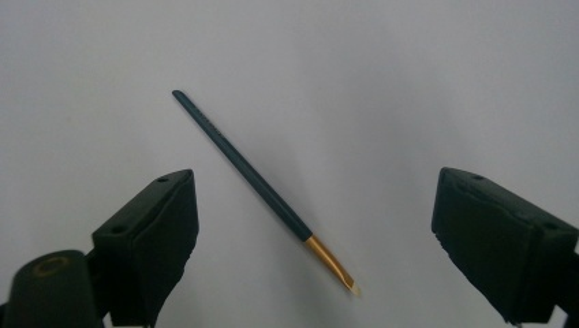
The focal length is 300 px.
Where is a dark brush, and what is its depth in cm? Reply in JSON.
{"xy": [262, 189], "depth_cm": 16.2}
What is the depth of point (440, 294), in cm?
16.9
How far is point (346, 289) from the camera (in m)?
0.164
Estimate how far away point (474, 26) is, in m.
0.186
